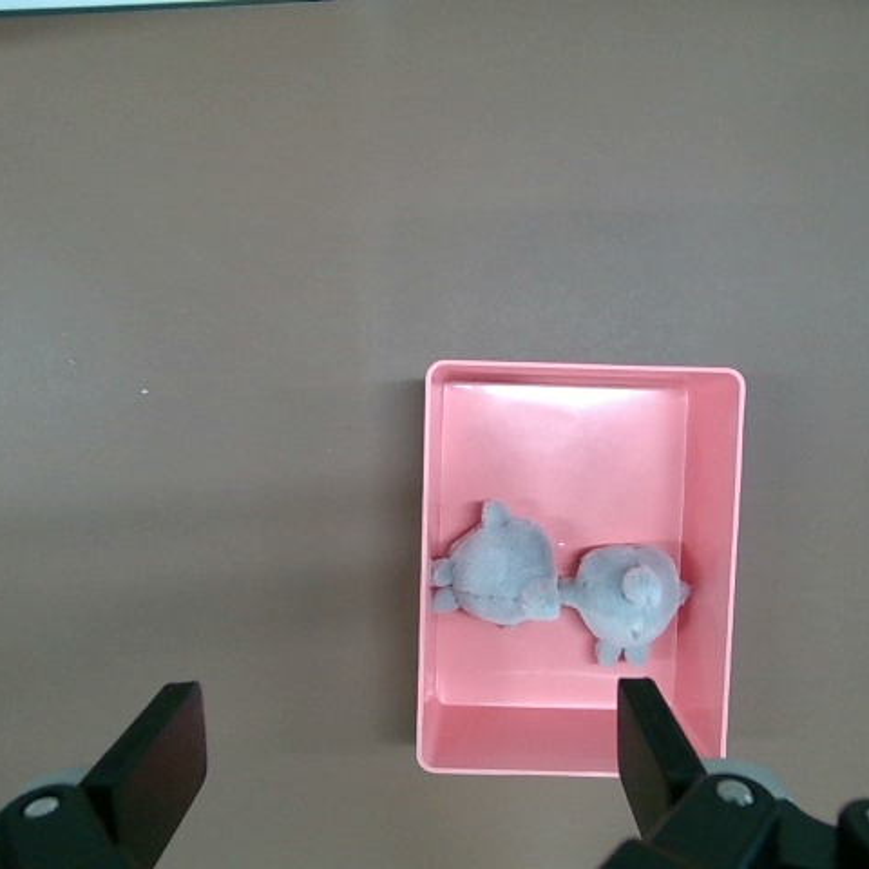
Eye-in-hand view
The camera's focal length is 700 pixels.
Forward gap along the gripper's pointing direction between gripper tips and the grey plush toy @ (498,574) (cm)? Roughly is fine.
40cm along the approach axis.
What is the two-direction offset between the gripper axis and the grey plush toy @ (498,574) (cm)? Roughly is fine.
Go 5cm to the right and 10cm down.
